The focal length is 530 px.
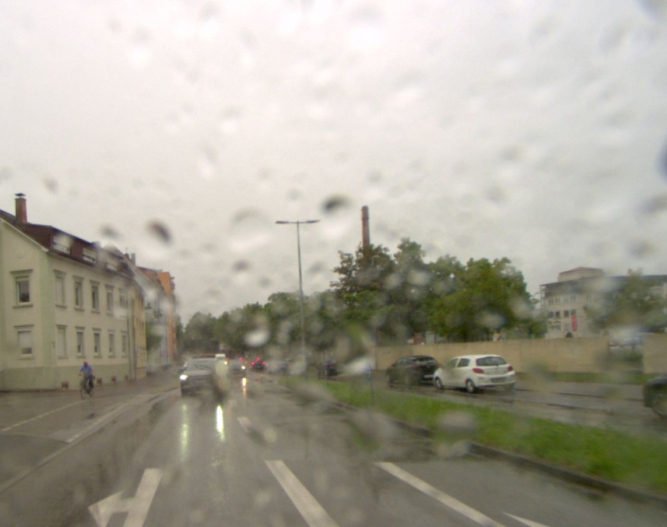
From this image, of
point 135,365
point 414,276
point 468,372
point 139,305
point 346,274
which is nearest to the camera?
point 468,372

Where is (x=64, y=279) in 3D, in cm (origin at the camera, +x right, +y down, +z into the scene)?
(-1757, 61, 3230)

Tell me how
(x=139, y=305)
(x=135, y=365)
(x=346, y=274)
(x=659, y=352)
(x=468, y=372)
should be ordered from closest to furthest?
1. (x=468, y=372)
2. (x=659, y=352)
3. (x=135, y=365)
4. (x=139, y=305)
5. (x=346, y=274)

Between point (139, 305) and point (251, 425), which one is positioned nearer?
point (251, 425)

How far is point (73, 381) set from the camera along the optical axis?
31.7 m

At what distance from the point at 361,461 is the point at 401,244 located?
56.0 m

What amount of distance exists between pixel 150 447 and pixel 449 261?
194 ft

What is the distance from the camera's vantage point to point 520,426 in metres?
11.0

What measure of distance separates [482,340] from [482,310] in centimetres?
433

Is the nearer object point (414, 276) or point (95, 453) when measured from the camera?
point (95, 453)

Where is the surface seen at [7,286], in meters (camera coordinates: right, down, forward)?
(-20.62, 0.94, 30.28)

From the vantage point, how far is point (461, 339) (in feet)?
131

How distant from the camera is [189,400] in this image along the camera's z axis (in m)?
19.1

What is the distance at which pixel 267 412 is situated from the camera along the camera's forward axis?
1531 cm

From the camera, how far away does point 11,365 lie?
29521mm

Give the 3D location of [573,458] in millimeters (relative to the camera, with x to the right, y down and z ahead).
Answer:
(2929, 2534, 7635)

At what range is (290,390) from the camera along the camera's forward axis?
24.8 meters

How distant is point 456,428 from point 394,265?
46.6 m

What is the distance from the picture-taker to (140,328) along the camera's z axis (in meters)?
48.0

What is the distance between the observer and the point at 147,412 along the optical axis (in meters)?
15.6

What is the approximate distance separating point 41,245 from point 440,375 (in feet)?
78.0

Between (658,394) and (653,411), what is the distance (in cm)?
41

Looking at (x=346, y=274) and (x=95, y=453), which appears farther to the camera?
(x=346, y=274)
